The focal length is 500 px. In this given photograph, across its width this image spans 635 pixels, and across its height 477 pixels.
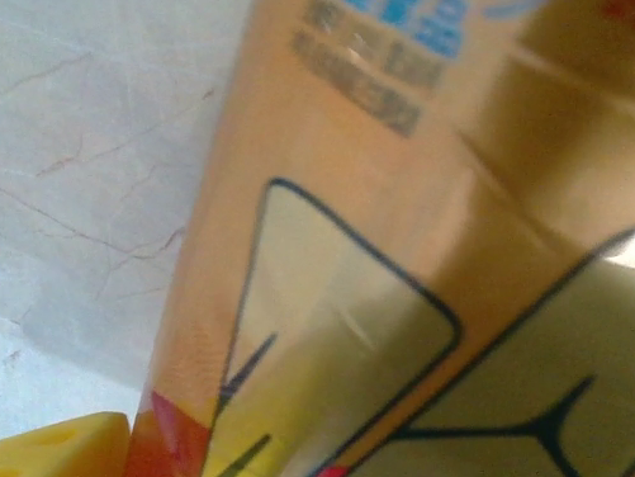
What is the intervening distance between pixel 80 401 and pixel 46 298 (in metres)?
0.039

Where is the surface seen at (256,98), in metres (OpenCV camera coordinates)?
(-0.011, -0.024, 0.087)

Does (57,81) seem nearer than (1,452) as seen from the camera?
No

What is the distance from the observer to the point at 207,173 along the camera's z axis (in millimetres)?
102

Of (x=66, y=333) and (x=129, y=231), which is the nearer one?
(x=129, y=231)

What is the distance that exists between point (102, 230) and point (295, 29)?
66 mm

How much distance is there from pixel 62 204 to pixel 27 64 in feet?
0.100

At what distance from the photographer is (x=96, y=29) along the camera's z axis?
0.299 ft

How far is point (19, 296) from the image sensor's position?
0.129 metres

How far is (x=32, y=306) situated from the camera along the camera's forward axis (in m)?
0.131

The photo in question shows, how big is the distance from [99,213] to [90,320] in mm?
34

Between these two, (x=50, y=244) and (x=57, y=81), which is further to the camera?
(x=50, y=244)

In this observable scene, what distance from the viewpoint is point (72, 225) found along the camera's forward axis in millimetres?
115

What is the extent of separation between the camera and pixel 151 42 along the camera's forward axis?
0.298 ft

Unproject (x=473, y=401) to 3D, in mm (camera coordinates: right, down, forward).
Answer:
(17, 18, 53)

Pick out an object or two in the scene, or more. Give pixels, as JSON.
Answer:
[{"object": "orange-labelled clear plastic bottle", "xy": [437, 258]}]

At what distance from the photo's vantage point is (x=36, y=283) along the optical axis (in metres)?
0.126

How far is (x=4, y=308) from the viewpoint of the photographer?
0.133 m
